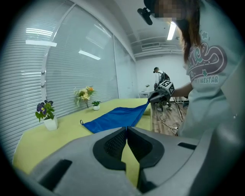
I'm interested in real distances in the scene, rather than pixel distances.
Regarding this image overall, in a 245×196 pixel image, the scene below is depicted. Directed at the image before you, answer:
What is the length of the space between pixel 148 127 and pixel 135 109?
0.177 m

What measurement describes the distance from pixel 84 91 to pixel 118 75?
2.925 ft

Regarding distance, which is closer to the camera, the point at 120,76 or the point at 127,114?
the point at 127,114

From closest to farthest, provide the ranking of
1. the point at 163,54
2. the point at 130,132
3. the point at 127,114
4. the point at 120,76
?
the point at 130,132 → the point at 127,114 → the point at 120,76 → the point at 163,54

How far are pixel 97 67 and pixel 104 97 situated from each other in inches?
17.66

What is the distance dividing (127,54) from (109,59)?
127.3 cm

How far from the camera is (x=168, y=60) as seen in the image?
2.313 metres

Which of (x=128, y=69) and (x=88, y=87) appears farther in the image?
(x=128, y=69)

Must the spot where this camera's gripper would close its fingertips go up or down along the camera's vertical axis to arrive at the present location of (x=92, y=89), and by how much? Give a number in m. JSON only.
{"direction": "up", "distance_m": 0.140}

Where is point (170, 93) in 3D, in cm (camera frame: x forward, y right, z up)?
(30.2, 29.1, 3.1)

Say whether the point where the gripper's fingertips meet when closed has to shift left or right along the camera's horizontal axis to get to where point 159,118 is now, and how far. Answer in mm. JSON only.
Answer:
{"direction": "right", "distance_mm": 1071}

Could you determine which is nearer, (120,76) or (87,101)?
(87,101)

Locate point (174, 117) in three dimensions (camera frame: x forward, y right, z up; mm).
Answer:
(1395, 1553, -587)

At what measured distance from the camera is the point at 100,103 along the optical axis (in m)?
0.754

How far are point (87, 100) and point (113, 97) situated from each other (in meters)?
0.515

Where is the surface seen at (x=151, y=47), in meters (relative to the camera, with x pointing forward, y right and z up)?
(2.057, 1.309, 2.422)

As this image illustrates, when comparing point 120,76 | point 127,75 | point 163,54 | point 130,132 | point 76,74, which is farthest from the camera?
point 163,54

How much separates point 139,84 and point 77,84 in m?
2.973

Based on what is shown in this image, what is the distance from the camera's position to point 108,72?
92.8cm

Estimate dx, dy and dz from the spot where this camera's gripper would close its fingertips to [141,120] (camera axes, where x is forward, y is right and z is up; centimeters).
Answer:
(16.7, 8.0, -5.9)

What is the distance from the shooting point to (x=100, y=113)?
409 millimetres

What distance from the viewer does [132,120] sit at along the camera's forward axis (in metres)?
0.278

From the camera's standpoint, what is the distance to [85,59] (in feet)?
1.734

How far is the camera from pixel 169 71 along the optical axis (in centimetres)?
242.0

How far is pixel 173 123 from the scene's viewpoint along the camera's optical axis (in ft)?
3.836

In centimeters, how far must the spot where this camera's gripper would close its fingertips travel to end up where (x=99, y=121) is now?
23.6

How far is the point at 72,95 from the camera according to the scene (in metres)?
0.441
